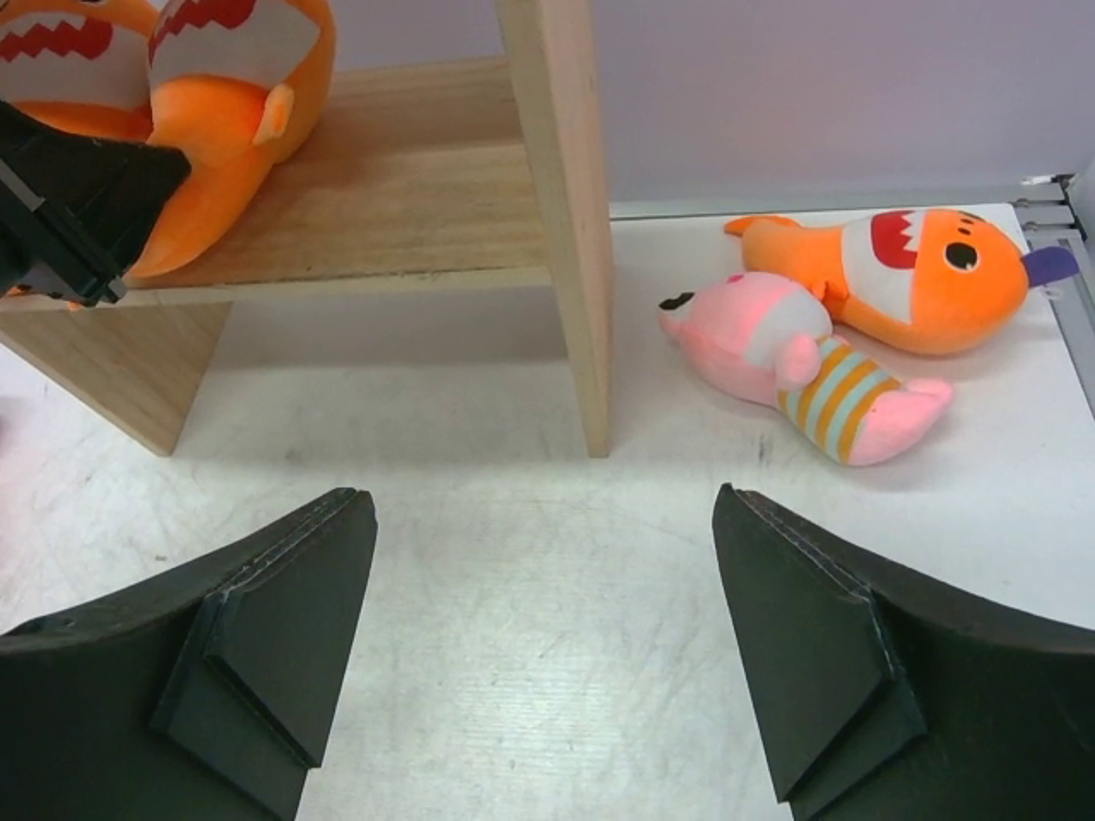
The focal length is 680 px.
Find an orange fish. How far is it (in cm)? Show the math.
Position in the image: (929, 281)
Edges: (902, 211), (902, 348)
Apparent span = 348 − 211 = 137 px
Physical span ≈ 9.8 cm
Distance = focal length × physical span / apparent span = 680 × 9.8 / 137 = 48.6 cm
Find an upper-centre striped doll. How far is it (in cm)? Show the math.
Position in the image: (755, 332)
Edges: (695, 293), (915, 442)
Apparent span = √((915 − 695)² + (442 − 293)²) = 266 px
Physical span ≈ 17.9 cm
Distance = focal length × physical span / apparent span = 680 × 17.9 / 266 = 45.8 cm
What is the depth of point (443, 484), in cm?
53.3
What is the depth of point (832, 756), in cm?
9.1
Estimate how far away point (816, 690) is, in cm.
9.5
